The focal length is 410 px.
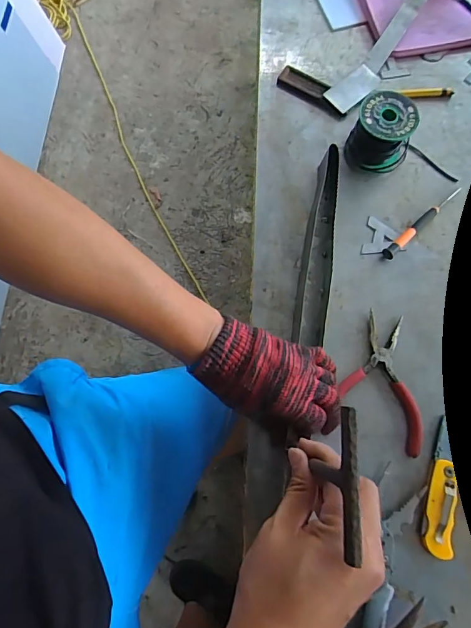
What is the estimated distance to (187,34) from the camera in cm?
158.5

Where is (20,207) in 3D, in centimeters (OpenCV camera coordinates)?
(-14.4, -7.1, 27.3)

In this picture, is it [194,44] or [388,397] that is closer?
[388,397]

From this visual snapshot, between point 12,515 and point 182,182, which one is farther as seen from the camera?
point 182,182

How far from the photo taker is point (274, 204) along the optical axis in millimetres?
528

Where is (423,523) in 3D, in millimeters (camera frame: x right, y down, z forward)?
(190, 211, 424)

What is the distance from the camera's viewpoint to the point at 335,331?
0.483 metres

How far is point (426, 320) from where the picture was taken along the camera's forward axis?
49.1cm

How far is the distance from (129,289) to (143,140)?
50.93 inches

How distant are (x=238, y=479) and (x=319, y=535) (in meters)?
0.924

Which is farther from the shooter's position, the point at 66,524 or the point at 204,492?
the point at 204,492

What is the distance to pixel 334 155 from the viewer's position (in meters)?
0.518

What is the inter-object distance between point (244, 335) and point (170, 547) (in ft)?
2.990

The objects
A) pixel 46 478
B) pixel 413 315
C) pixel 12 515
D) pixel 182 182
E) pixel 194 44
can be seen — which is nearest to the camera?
pixel 12 515

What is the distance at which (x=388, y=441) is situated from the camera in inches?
17.61

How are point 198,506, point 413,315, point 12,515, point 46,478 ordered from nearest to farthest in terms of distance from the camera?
point 12,515, point 46,478, point 413,315, point 198,506

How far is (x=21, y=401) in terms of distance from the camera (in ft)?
1.314

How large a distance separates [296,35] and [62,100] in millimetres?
1178

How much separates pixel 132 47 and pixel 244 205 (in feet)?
2.714

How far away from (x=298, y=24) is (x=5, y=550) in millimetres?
738

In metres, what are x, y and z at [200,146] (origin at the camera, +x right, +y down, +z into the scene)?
(-0.124, -0.594, 1.455)

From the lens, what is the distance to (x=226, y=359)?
38.2 cm

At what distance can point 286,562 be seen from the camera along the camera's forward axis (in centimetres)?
25.0
